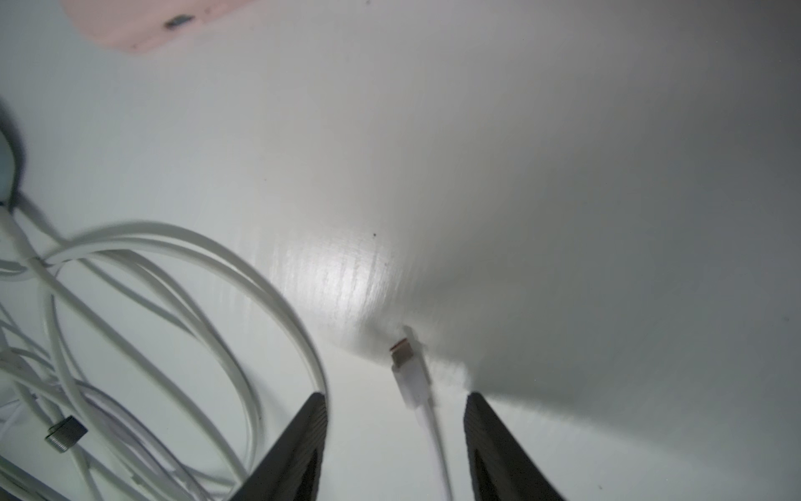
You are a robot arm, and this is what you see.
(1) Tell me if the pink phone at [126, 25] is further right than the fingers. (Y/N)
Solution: N
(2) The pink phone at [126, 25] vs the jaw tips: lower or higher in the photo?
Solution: In the photo, the pink phone at [126, 25] appears higher than the jaw tips.
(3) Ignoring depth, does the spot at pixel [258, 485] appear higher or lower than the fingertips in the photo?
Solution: In the photo, the spot at pixel [258, 485] appears lower than the fingertips.
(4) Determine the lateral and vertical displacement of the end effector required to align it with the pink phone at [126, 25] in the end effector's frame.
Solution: Move the gripper 8.3cm left and 10.6cm up.
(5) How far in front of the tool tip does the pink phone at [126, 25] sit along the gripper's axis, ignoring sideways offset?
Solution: 4.2cm ahead.
